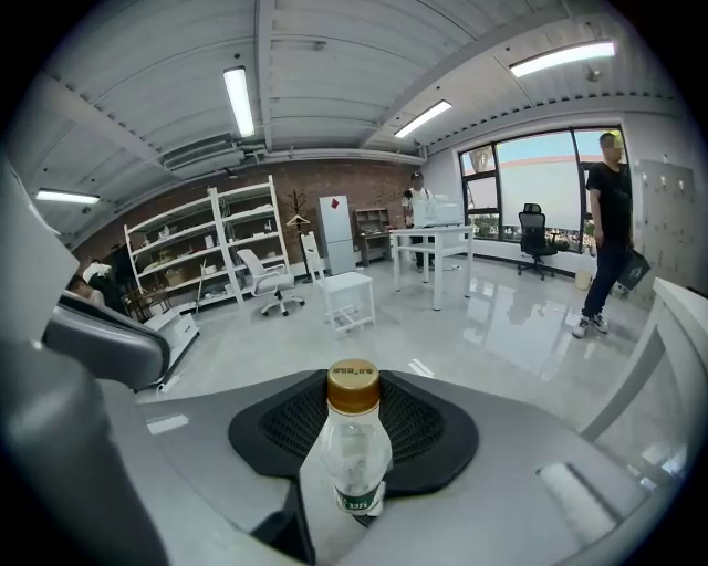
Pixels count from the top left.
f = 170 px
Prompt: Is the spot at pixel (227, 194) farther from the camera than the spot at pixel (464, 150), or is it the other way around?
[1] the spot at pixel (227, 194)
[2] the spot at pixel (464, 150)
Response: 2

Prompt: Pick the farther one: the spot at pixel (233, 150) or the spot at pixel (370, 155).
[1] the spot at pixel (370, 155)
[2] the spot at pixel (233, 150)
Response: 1

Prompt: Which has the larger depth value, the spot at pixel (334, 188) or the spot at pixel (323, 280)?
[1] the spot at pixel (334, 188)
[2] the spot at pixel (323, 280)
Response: 1

